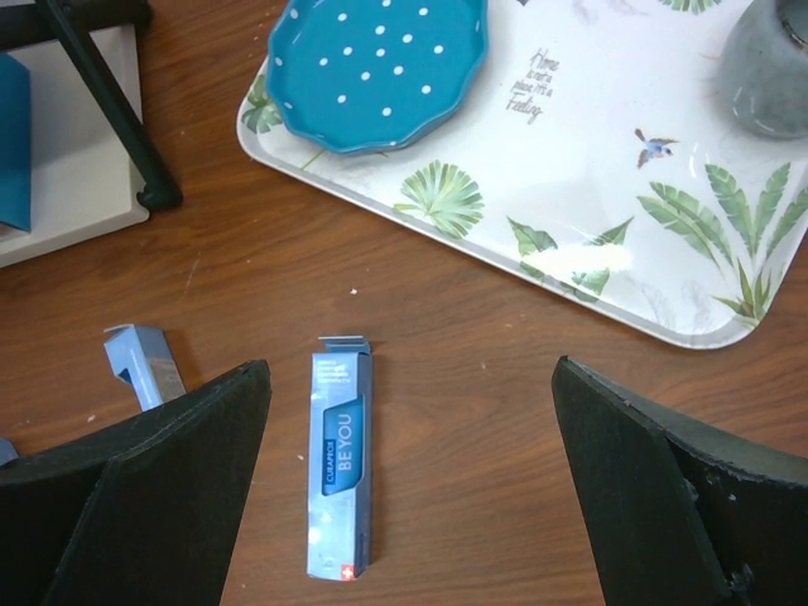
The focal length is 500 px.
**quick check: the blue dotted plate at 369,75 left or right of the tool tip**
left

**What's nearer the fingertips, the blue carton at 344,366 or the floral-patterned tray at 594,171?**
the blue carton

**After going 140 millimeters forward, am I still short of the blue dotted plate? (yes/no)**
yes

